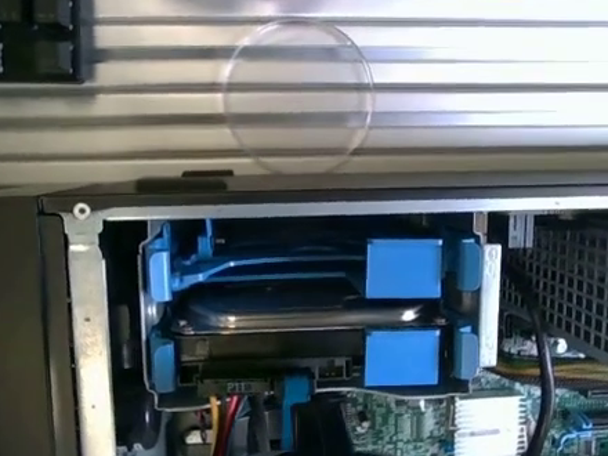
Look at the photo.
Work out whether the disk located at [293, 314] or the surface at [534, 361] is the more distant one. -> The surface at [534, 361]
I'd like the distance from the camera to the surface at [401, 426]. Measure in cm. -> Approx. 34.5 centimeters
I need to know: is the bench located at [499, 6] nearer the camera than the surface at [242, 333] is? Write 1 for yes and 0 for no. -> 0
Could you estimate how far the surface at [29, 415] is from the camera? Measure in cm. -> Approx. 16.6 centimeters
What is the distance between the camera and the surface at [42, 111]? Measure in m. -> Approx. 0.320 meters
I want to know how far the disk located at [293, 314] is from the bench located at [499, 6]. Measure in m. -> Approx. 0.260 meters
